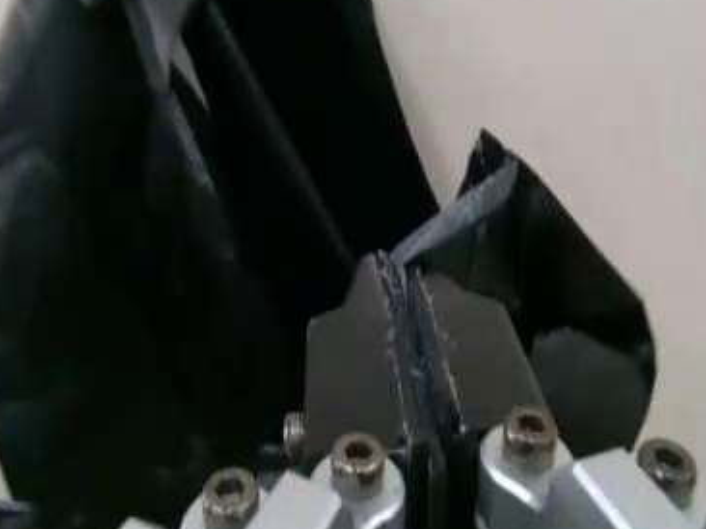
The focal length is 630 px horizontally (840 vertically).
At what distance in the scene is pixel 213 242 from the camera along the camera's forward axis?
379 millimetres

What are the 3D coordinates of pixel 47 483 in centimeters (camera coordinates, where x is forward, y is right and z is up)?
(38.9, -19.7, -10.5)

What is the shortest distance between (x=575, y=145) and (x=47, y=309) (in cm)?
33.7

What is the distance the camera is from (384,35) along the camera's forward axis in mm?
399

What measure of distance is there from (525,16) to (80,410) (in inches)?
13.05

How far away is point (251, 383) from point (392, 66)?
175mm

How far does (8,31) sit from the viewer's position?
38.0cm

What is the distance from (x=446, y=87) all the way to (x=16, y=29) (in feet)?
0.88

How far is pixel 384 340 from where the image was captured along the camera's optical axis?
0.11 meters

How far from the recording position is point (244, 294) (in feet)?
1.26

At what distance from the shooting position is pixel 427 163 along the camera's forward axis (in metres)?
0.41

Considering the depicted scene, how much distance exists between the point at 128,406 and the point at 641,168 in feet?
1.11

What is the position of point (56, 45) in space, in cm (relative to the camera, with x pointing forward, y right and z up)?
(37.3, -18.0, 10.0)

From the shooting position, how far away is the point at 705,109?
0.38 metres

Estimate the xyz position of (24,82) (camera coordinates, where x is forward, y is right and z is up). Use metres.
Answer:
(0.376, -0.203, 0.084)

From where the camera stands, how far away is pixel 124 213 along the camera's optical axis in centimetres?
38.5

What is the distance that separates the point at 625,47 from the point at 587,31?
2.3cm

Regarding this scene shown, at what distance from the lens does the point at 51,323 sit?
1.259 feet
